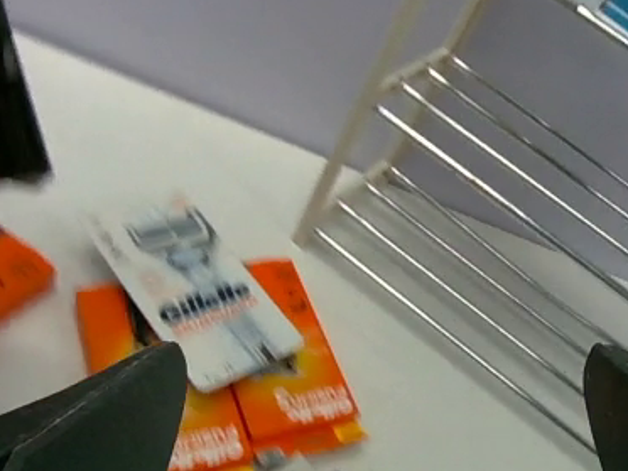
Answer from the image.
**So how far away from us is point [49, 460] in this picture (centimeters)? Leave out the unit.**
9.5

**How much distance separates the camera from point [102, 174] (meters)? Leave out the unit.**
0.687

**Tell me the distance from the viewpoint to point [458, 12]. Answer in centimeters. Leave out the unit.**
68.5

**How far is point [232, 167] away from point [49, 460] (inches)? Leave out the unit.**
26.7

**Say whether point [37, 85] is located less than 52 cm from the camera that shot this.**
no

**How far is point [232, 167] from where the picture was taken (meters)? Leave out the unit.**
0.762

